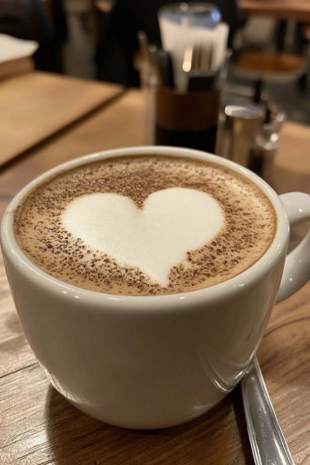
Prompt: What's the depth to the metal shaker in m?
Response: 0.880 meters

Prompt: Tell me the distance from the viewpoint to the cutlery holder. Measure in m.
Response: 0.865 meters

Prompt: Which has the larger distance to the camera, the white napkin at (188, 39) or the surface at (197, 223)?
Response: the white napkin at (188, 39)

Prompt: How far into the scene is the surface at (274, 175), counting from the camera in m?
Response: 0.878 meters

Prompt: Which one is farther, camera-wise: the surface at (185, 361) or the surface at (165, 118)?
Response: the surface at (165, 118)

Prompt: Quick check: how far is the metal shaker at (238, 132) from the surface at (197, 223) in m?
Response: 0.324 meters

